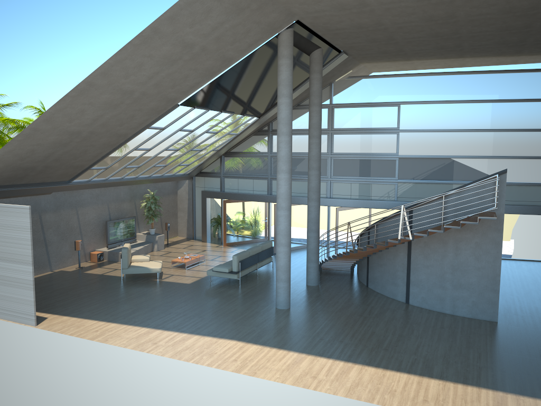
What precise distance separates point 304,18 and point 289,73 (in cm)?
129

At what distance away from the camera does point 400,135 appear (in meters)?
16.6

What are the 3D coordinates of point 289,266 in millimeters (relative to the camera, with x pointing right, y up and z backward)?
(491, -1607, -11929)

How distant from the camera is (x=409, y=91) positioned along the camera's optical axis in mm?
16357

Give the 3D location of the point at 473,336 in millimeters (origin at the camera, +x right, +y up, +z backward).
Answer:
(4453, -2924, -10271)

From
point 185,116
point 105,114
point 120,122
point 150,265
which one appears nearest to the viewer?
point 105,114

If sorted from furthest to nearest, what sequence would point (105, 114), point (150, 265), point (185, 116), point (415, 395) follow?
point (150, 265), point (185, 116), point (105, 114), point (415, 395)

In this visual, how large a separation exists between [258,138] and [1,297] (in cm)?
1096

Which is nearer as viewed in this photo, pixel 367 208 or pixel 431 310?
pixel 431 310

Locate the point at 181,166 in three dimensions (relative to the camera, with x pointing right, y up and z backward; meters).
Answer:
(-3.57, 1.45, -18.78)

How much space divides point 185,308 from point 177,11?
7083 millimetres

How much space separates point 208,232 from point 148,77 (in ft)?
36.1

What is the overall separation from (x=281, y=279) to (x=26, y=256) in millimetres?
5981

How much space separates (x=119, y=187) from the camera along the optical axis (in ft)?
59.9

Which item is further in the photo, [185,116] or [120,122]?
[185,116]

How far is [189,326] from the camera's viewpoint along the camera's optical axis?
35.1ft

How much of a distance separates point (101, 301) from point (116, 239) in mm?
5473

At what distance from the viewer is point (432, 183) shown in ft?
53.8

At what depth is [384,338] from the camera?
33.3 feet

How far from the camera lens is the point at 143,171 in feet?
55.6

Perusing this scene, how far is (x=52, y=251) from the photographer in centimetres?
1552

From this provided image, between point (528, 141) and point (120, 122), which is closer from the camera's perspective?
point (120, 122)

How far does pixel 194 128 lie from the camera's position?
15015mm
